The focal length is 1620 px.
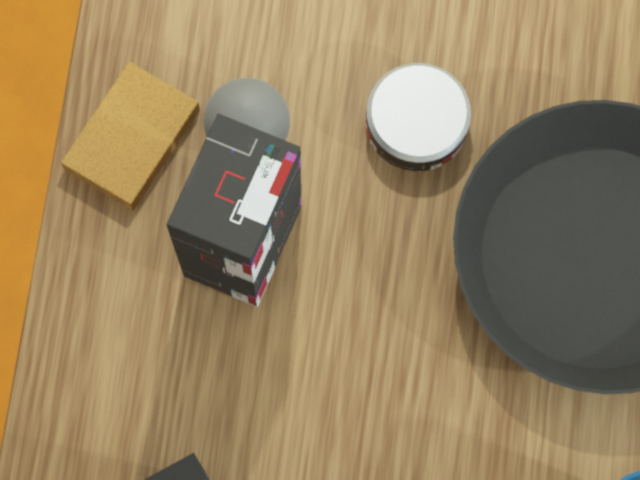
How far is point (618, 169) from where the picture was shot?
4.393 feet

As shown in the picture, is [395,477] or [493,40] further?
[493,40]

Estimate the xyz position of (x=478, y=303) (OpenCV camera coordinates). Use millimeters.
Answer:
(125, 50, 1281)

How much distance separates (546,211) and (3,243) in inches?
44.03

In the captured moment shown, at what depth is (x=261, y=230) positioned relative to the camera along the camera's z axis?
45.44 inches

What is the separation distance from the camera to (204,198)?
3.805 ft

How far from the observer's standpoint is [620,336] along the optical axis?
130.5 centimetres

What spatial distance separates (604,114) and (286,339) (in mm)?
316

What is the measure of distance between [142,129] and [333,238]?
180 mm

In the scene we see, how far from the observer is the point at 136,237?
1326 millimetres

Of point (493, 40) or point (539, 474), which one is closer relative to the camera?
point (539, 474)

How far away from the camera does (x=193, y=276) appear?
4.264 feet

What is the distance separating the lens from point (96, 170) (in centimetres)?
131.8

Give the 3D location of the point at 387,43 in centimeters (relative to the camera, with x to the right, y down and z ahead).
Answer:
(5.7, -16.6, 136.9)

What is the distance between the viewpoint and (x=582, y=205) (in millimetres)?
1331

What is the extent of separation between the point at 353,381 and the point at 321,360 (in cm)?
3.1
